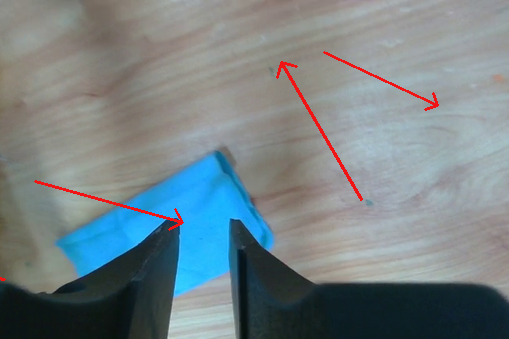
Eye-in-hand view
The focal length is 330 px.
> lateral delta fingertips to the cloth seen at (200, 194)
Should be 0.003 metres left.
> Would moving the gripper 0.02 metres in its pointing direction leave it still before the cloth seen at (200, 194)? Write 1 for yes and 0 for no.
1
